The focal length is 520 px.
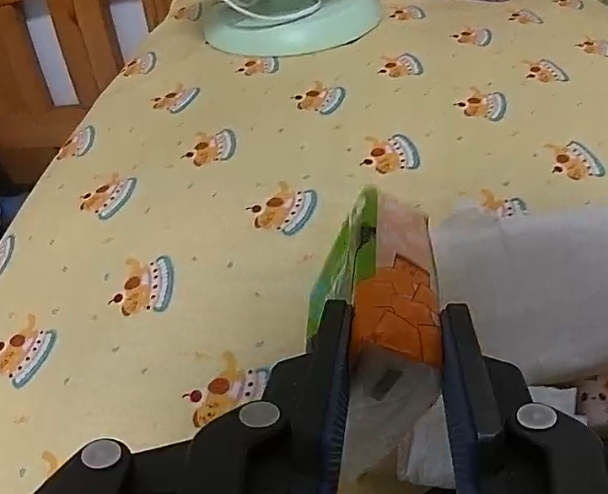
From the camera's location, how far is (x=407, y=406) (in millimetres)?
113

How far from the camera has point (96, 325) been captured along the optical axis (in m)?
0.245

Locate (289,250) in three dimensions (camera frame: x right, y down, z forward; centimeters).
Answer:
(-0.7, 0.2, 26.6)

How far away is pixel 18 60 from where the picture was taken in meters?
0.695

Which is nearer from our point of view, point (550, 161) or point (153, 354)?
point (153, 354)

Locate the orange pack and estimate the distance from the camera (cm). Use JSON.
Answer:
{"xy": [394, 310], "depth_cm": 11.1}

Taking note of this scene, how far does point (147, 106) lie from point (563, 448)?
380 mm

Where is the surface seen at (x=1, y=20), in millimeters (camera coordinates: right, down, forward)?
(-482, -320, 644)

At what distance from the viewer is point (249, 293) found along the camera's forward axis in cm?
25.0

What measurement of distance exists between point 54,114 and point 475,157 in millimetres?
719

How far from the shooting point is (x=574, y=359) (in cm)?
16.3

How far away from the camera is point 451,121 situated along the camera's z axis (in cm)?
32.7

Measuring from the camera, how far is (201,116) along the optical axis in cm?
36.4

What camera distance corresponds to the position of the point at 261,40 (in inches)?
16.44

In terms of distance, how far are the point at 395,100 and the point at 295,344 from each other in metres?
0.202

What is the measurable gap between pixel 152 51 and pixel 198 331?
0.317 m

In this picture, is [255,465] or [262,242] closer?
[255,465]

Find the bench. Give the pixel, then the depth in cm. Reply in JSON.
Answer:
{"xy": [234, 184], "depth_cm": 30.5}

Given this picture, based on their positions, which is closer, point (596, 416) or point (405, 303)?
point (405, 303)
